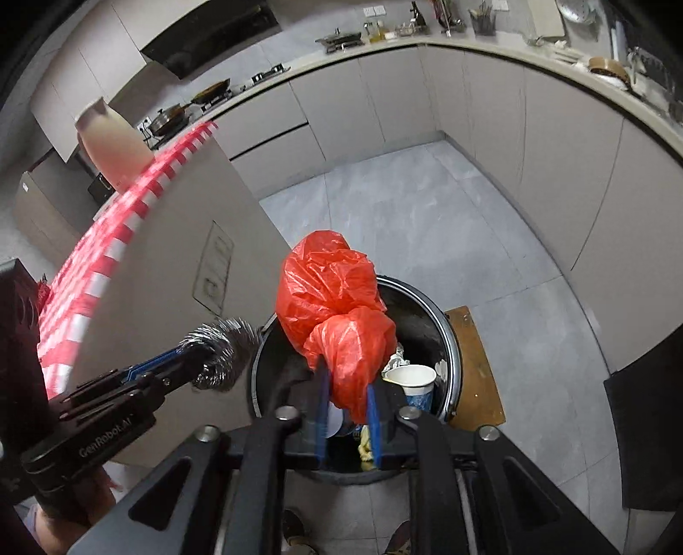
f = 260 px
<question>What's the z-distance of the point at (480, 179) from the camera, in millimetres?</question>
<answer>1270 millimetres</answer>
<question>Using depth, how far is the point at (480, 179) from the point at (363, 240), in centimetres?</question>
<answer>79.7 centimetres</answer>
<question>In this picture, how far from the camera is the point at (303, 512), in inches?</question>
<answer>27.5 inches</answer>
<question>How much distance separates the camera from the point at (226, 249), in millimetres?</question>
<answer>504 millimetres</answer>
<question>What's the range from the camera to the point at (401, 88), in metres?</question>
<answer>1.264 metres</answer>
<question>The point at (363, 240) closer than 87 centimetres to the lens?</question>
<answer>Nope</answer>
